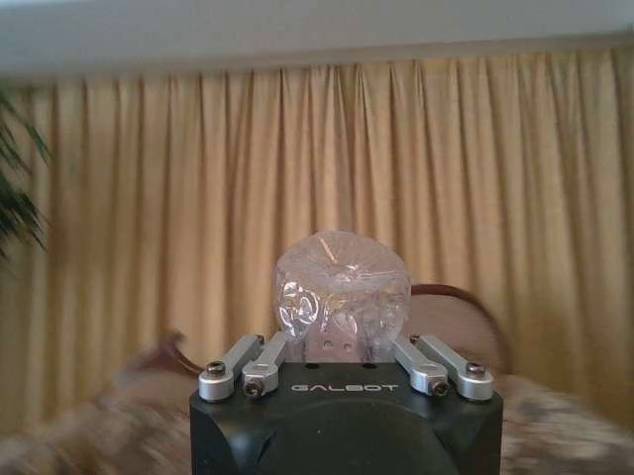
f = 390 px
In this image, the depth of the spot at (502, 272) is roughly 2.10 m.
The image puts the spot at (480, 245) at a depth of 2.14 m.
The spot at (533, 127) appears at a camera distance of 2.19 m.
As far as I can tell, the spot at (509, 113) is 2.19 m from the camera.
